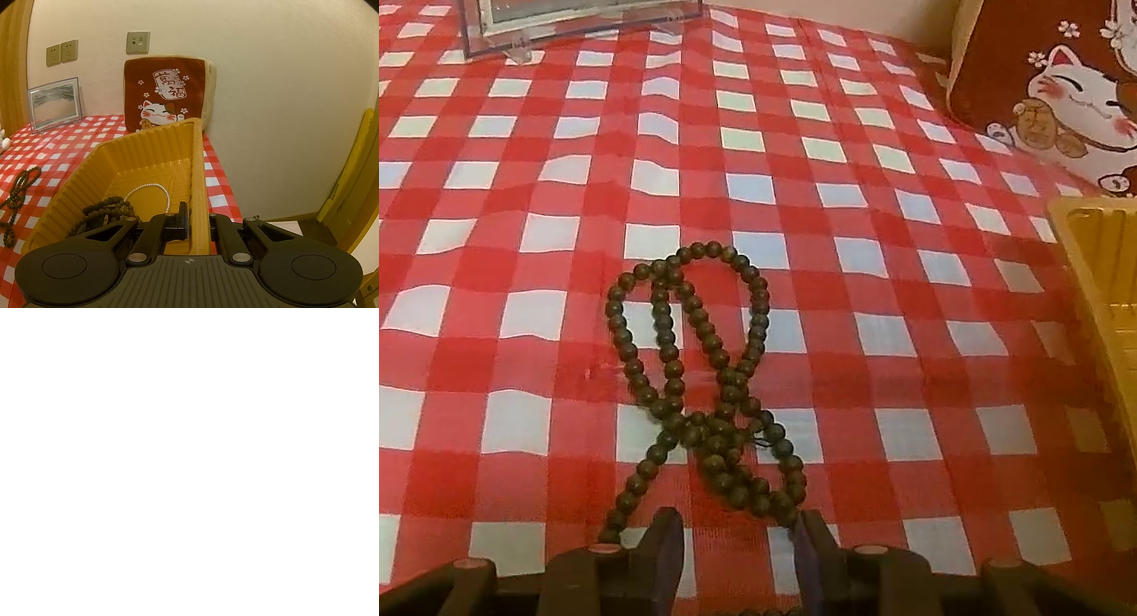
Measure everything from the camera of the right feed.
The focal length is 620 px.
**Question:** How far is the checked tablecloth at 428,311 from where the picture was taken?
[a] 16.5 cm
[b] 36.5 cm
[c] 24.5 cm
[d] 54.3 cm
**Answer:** c

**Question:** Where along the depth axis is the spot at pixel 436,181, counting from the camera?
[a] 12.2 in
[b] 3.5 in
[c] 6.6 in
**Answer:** a

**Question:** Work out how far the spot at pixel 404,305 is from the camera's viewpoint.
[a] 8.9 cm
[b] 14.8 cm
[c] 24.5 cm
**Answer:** c

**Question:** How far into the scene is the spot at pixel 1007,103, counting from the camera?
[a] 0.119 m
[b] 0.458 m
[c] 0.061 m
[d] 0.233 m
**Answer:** b

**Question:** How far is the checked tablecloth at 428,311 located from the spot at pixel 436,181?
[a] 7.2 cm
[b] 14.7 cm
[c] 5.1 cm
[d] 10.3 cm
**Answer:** d

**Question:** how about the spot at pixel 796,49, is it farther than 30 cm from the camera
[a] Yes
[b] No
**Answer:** a

